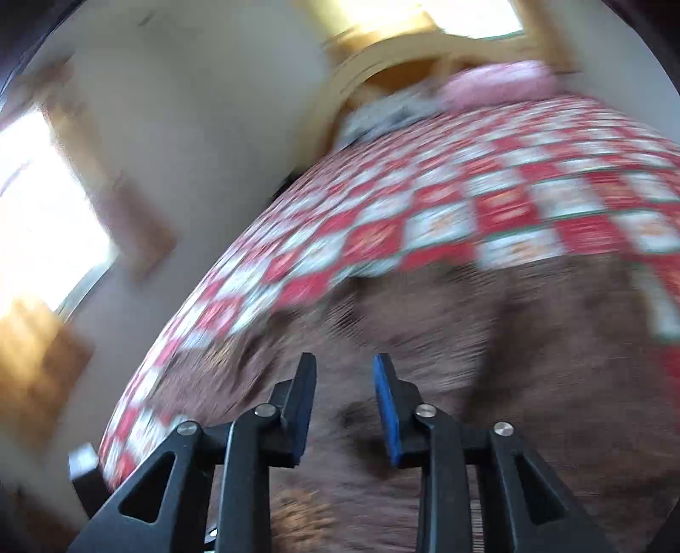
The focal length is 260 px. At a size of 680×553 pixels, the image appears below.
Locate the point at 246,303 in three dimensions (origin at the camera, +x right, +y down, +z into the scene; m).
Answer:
(-0.167, 0.020, 0.431)

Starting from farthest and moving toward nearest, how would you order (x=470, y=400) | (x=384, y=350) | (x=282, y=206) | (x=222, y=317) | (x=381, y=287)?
(x=282, y=206) > (x=222, y=317) > (x=381, y=287) > (x=384, y=350) > (x=470, y=400)

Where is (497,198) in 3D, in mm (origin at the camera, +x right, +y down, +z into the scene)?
(215, -130, 301)

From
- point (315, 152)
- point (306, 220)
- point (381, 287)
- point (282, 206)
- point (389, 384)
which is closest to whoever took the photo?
point (389, 384)

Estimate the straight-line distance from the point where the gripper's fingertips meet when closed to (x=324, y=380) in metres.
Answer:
0.106

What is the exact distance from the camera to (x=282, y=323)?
31.5 cm

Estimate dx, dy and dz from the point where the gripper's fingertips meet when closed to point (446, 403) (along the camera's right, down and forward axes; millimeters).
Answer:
(68, 38, 25)

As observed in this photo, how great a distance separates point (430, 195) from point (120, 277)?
1.496 metres

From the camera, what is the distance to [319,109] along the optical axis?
1.395 metres

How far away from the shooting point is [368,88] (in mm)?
1214

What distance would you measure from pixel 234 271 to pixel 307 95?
149.7 cm

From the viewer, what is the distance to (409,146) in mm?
740

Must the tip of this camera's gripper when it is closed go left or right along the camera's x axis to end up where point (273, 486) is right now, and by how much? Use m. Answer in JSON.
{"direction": "left", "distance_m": 0.056}

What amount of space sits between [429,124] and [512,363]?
109.8 centimetres

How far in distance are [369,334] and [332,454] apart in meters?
0.114

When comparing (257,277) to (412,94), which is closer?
(257,277)

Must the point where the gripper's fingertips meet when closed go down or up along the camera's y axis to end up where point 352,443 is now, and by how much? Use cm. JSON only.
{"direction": "down", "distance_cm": 7.4}

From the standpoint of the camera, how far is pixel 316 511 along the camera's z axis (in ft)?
0.434

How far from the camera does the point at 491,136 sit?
508 millimetres

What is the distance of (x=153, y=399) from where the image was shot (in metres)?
0.349

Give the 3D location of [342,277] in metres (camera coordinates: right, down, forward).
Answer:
(-0.001, -0.019, 0.338)

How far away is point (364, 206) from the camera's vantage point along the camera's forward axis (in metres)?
0.484

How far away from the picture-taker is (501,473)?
45mm

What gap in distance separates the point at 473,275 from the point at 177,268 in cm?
160.1

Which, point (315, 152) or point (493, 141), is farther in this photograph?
point (315, 152)

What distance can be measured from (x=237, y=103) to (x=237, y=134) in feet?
0.878

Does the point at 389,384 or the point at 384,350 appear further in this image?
the point at 384,350
